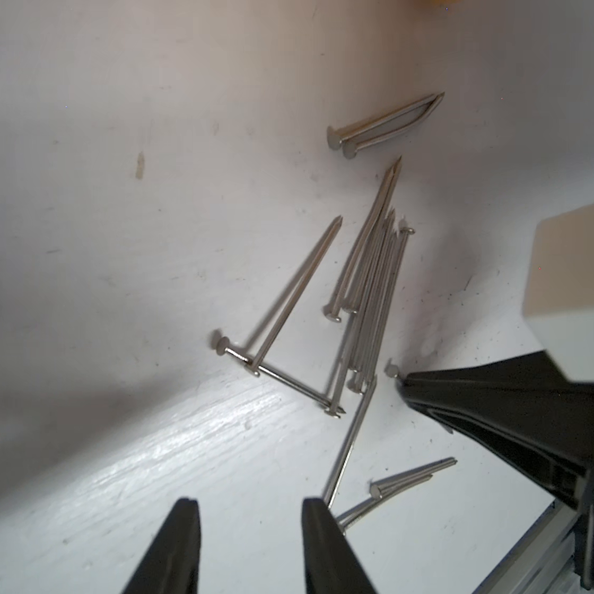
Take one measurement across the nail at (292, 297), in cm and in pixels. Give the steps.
Real size: about 7.3 cm
Opposite edges: (251, 372), (337, 216)
Apparent size = sqrt((337 - 251)^2 + (372 - 216)^2) = 178 px
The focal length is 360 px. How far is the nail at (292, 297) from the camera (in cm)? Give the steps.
Depth = focal length * real size / apparent size = 360 * 7.3 / 178 = 14.8 cm
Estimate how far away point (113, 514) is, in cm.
12.0
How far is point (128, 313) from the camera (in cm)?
11.6
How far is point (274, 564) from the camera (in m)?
0.16
